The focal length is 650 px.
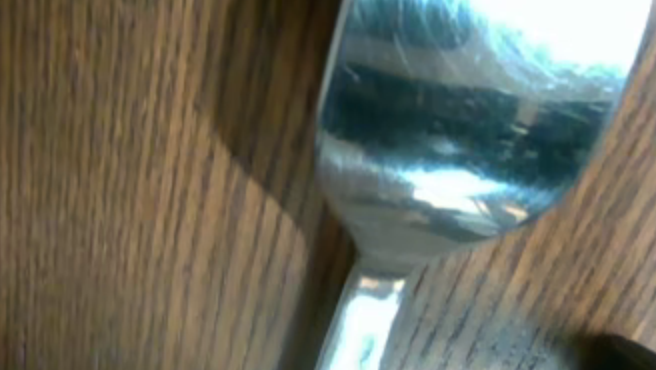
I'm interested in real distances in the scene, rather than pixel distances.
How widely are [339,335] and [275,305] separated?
0.01 m

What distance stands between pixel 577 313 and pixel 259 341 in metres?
0.04

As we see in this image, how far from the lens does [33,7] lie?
0.226 ft

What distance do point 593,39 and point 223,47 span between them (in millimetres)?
38

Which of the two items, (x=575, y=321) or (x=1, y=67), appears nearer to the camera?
(x=1, y=67)

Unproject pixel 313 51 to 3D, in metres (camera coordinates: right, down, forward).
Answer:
(-0.002, -0.015, 0.073)

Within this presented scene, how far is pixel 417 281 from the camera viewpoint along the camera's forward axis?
0.09m

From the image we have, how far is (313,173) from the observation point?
8.2cm

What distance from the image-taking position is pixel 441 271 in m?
0.09

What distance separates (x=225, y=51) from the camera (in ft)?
0.24

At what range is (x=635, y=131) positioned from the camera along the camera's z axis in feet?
0.26

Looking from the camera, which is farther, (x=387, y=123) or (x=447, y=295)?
(x=447, y=295)

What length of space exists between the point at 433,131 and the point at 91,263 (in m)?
0.05

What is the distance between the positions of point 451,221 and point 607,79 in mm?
21

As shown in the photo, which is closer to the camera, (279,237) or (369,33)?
(369,33)

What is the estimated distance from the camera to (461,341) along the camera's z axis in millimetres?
98

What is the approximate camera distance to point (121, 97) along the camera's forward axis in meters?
0.07

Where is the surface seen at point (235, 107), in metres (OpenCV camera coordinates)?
(-0.011, -0.009, 0.076)

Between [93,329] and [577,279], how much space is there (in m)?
0.07

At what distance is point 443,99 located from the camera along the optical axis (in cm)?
6.3

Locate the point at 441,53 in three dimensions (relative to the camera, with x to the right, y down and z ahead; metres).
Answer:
(0.011, -0.012, 0.061)
